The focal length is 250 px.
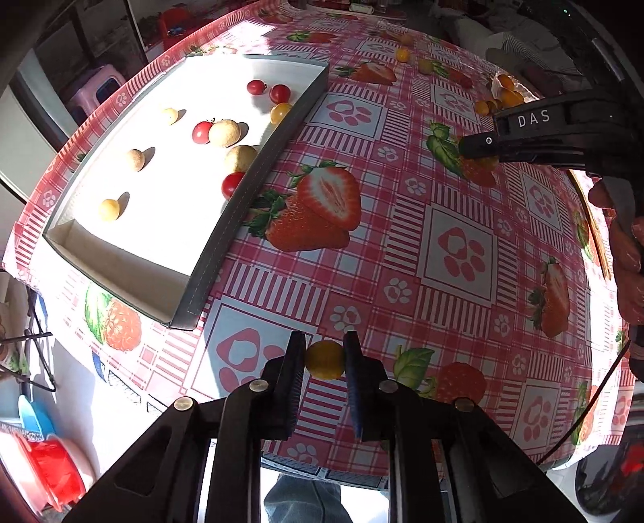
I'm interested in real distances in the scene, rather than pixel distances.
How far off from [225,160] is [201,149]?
50 millimetres

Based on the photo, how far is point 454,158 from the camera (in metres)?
0.207

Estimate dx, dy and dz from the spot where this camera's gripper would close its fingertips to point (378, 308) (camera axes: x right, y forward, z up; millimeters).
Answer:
(36, 29, 13)

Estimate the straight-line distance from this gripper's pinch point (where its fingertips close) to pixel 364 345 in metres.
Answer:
0.035

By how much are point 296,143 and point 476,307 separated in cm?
20.4

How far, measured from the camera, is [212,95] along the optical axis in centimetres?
21.3

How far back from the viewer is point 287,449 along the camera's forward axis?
122mm

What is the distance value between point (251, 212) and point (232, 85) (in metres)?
0.196

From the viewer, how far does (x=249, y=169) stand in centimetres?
14.5

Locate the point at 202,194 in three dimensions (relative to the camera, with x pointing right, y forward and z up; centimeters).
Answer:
(-9.6, 17.1, 6.3)

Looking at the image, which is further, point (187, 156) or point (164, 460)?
point (187, 156)

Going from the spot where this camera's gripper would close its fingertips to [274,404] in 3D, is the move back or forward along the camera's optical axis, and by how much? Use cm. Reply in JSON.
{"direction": "back", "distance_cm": 5.8}

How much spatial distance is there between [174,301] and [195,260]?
3.3 centimetres

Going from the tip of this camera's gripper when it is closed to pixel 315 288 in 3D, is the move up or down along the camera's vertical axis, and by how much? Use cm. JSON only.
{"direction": "up", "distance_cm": 2.6}

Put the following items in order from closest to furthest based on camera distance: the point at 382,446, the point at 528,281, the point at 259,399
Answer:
the point at 259,399
the point at 382,446
the point at 528,281

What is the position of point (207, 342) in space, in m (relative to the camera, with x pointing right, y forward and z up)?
(-0.076, 0.146, -0.044)

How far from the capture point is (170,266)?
154 millimetres

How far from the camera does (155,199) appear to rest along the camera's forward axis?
0.167 meters

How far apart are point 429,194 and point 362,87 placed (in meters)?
0.168

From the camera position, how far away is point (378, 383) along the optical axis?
7.9cm

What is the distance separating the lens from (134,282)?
14.8cm

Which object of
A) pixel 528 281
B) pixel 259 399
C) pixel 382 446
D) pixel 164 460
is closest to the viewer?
pixel 164 460

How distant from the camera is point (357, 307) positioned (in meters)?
0.159

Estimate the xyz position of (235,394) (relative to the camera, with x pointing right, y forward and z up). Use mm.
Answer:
(-29, 71, -39)

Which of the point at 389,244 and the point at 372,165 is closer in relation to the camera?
the point at 389,244

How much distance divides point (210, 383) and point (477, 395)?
0.618 ft
